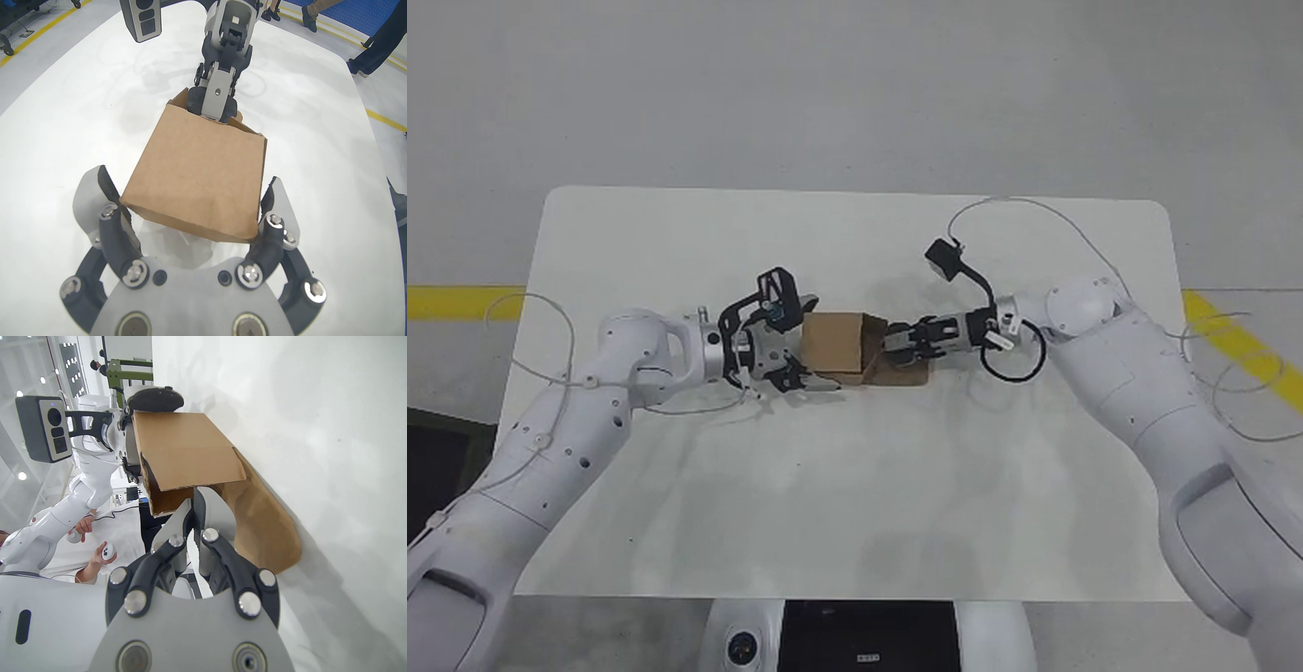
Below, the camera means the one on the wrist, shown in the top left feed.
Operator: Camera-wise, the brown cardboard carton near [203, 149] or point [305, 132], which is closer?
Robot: The brown cardboard carton near [203, 149]
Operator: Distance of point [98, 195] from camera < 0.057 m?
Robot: No
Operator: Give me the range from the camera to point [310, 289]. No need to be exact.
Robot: 0.06 m
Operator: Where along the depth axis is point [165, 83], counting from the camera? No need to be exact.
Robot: 0.24 m
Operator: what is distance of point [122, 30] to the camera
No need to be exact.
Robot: 0.28 m
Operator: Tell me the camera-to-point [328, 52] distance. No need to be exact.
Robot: 0.40 m
